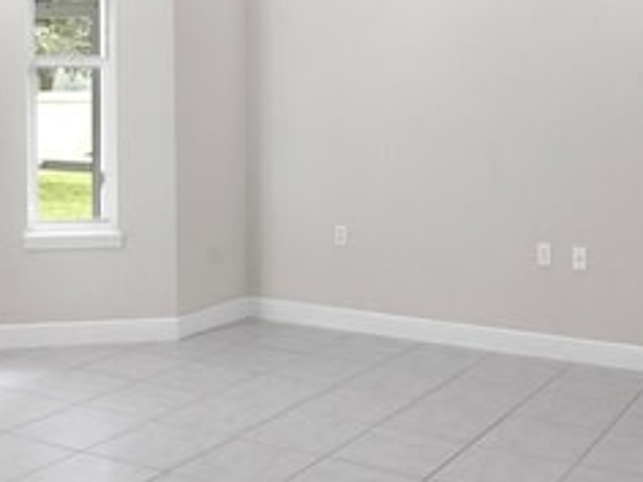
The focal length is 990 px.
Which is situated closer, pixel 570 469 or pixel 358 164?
pixel 570 469

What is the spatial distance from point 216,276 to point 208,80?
1.17 metres

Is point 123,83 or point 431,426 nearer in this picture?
point 431,426

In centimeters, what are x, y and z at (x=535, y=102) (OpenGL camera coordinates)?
(114, 74, -518)

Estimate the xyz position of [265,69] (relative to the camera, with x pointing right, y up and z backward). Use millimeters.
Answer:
(-344, 1060, -5998)

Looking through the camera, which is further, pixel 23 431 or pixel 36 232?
pixel 36 232

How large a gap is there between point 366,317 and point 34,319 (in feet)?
6.12

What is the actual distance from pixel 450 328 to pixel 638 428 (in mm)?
1516

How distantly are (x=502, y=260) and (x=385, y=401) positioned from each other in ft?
3.99

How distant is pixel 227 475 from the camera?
12.3 ft

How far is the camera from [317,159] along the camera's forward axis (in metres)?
5.91

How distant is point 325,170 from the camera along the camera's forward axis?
19.3 ft

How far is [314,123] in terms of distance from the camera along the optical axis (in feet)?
19.3

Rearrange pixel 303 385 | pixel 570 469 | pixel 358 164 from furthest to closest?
pixel 358 164 > pixel 303 385 > pixel 570 469

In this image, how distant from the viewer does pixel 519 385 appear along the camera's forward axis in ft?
16.0

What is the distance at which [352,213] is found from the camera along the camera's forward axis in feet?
19.1

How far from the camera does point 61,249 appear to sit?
546 cm

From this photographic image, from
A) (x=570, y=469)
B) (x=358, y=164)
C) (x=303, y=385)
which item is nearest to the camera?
(x=570, y=469)

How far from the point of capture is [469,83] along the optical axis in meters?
5.35

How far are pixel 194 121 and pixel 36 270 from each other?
3.94ft

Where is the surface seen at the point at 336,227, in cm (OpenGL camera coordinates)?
(9, 9, -590)

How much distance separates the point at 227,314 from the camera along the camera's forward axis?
606 centimetres

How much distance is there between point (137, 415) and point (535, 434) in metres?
1.69
